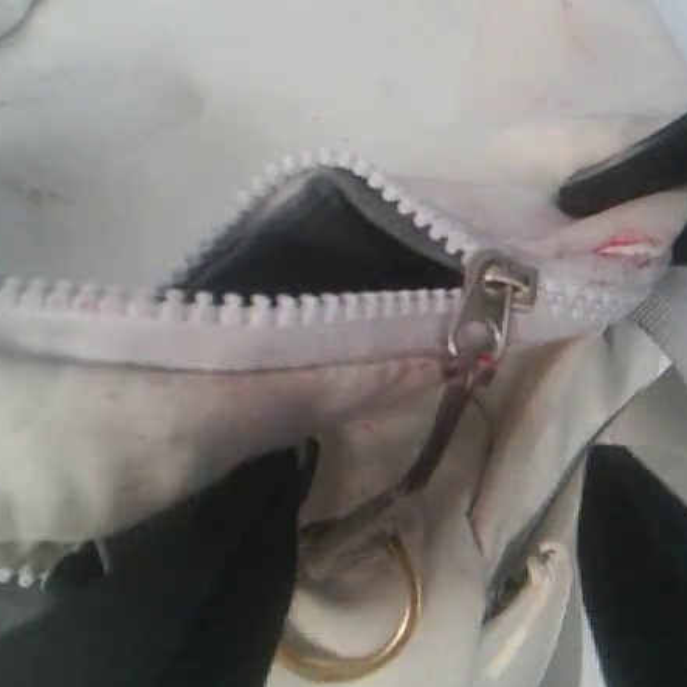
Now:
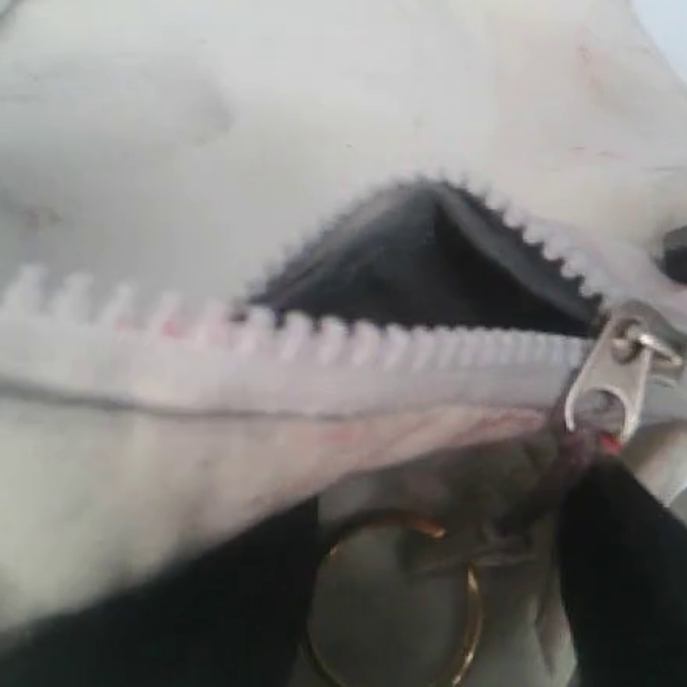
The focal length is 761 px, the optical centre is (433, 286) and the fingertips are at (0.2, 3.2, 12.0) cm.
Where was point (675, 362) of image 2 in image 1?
[526, 292]
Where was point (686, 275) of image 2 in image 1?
[578, 210]
